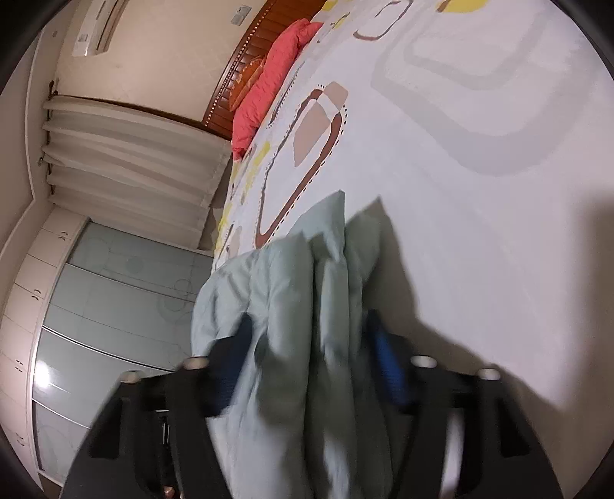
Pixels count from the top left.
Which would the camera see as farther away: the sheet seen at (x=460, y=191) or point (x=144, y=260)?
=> Point (x=144, y=260).
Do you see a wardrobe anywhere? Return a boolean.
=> True
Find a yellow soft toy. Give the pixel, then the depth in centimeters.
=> Not visible.
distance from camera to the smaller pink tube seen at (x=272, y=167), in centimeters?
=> Not in frame.
